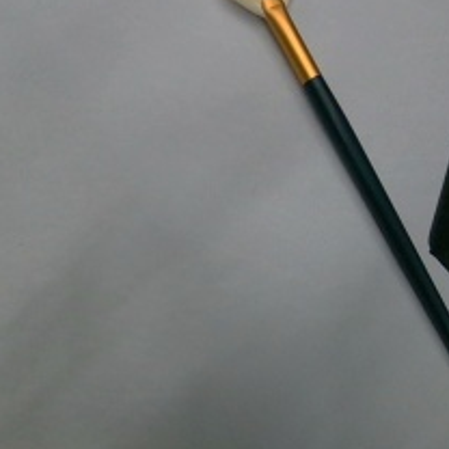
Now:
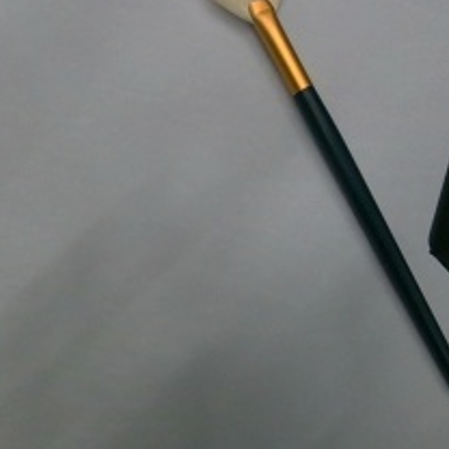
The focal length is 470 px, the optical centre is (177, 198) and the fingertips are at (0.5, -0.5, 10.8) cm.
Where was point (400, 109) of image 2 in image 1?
[405, 102]
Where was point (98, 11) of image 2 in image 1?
[118, 6]
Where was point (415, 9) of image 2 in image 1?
[418, 9]
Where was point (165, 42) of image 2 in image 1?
[181, 34]
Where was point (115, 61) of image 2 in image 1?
[133, 53]
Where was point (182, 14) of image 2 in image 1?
[198, 8]
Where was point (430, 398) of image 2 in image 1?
[436, 373]
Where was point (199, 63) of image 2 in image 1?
[214, 55]
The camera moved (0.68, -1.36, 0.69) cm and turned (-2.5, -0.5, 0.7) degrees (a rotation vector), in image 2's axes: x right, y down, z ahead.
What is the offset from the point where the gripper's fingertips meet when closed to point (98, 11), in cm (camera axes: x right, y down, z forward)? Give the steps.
Match in image 1: (118, 6)
Lens distortion: small
Corrected for the turn = (118, 6) rotated by (2.5, 0.5, -0.7) degrees = (119, -17)
Disparity in y = -17 - 11 = -28 px
Pixels from centre = -17 - 198 = -215 px
Depth = (focal length × move down - pixels from centre × move ahead) / disparity = (470 × (-1.36) - (-215) × 0.69) / (-28) = (-639.2 - (-148.35)) / (-28) = -490.85 / (-28) = 17.5 cm
Right of the camera = (x - centre x) × depth / focal length = (98 - 177) × 17.5 / 470 = -2.9 cm
Down from the camera = (y - centre y) × depth / focal length = (11 - 198) × 17.5 / 470 = -7.0 cm
Offset = (right, down, depth) - fingertips = (-2.9, -7.0, 17.5) - (0.5, -0.5, 10.8) = (-3.4, -6.5, 6.7) cm
Between the fingers? no
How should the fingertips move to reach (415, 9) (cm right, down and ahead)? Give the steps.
Match in image 1: (418, 9)
Lens distortion: small
Corrected for the turn = (418, 9) rotated by (2.5, 0.5, -0.7) degrees = (425, -19)
Disparity in y = -19 - 9 = -28 px
Pixels from centre = -19 - 198 = -217 px
Depth = (focal length × move down - pixels from centre × move ahead) / disparity = (470 × (-1.36) - (-217) × 0.69) / (-28) = (-639.2 - (-149.73)) / (-28) = -489.47 / (-28) = 17.5 cm
Right of the camera ≈ 9.0 cm
Down from the camera ≈ -7.1 cm
Offset = (right, down, depth) - fingertips = (9.0, -7.1, 17.5) - (0.5, -0.5, 10.8) = (8.5, -6.6, 6.7) cm
Between the fingers? no
